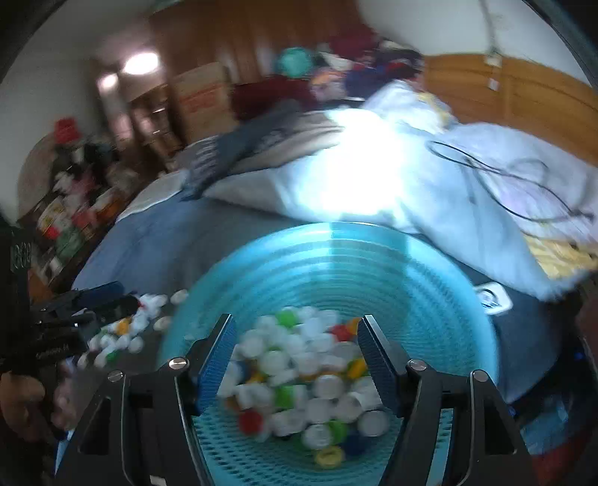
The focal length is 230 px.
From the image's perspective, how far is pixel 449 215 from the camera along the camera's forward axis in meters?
0.35

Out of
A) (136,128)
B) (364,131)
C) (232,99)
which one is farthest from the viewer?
(136,128)

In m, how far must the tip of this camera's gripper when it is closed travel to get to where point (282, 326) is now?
0.19

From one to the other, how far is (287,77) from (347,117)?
3.074 feet

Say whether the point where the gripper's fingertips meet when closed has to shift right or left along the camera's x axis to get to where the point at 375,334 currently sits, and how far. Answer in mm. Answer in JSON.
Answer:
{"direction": "right", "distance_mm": 35}

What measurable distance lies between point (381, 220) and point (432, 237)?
0.11 metres

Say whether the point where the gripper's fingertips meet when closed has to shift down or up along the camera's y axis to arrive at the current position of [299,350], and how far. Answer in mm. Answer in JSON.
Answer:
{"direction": "down", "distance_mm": 81}

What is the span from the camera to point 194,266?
50.4 centimetres

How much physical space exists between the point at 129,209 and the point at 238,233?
0.84 m

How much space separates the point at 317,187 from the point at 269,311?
0.38 m

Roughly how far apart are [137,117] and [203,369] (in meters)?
3.44

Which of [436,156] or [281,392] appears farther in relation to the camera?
[436,156]

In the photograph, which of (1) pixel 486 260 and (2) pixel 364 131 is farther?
(2) pixel 364 131

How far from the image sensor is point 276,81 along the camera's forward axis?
1356mm

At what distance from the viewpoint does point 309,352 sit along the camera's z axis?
10.87 inches

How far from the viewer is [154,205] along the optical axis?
0.92 metres

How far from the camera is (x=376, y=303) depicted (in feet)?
1.07

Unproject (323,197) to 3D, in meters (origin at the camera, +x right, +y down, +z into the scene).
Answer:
(0.071, -0.150, 0.555)

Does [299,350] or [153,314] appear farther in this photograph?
[153,314]

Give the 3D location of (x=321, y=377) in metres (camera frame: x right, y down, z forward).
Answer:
(0.031, 0.139, 0.242)

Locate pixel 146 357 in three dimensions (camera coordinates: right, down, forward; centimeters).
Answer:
(-26.2, 17.6, 31.7)

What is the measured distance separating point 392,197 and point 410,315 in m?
0.25

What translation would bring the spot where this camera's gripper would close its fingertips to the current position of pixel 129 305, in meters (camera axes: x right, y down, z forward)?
(-0.155, 0.008, 0.041)

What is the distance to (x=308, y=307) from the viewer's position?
13.66 inches

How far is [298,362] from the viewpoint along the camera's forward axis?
0.26 metres

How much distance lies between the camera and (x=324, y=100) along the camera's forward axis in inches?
55.98

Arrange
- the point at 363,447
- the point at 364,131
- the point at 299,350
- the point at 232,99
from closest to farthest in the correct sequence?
the point at 363,447, the point at 299,350, the point at 364,131, the point at 232,99
